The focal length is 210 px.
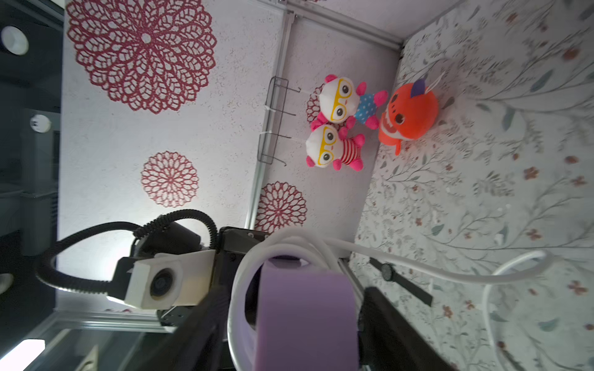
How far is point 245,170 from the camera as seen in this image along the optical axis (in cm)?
69.4

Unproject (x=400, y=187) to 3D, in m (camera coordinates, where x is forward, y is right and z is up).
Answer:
(0.546, 0.278, -0.015)

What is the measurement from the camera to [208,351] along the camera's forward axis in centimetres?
7.9

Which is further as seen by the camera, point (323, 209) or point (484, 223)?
point (323, 209)

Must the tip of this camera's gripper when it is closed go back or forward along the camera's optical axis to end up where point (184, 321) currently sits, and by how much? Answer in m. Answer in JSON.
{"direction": "back", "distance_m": 0.023}

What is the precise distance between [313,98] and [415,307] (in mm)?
591

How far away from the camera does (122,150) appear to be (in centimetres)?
62.8

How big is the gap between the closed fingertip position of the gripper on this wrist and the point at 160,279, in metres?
0.124

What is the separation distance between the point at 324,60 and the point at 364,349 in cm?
72.3

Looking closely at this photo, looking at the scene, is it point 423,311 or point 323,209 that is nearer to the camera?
point 423,311

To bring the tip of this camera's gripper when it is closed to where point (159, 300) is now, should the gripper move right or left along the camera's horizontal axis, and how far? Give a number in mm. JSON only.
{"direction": "left", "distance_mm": 104}

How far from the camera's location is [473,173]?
37.0 centimetres

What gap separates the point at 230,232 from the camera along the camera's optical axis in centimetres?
21.5

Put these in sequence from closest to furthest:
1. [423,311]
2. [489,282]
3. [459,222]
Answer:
1. [489,282]
2. [459,222]
3. [423,311]

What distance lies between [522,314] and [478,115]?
11.67 inches

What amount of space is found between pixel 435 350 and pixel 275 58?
0.764 meters

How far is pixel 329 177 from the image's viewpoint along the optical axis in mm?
746

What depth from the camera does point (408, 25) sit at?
59.5cm

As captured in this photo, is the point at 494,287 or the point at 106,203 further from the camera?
the point at 106,203

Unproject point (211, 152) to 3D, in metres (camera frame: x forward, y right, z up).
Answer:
(0.667, -0.267, 0.086)

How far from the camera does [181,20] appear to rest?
58.9cm

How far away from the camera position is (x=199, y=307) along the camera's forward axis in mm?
78

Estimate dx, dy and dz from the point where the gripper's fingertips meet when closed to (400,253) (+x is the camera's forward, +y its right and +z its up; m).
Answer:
(0.412, 0.258, -0.113)

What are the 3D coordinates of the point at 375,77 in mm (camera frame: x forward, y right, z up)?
(701, 273, 328)

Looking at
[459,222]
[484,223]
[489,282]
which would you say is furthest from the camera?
[459,222]

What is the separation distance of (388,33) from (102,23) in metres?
0.824

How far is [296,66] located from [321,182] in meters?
0.364
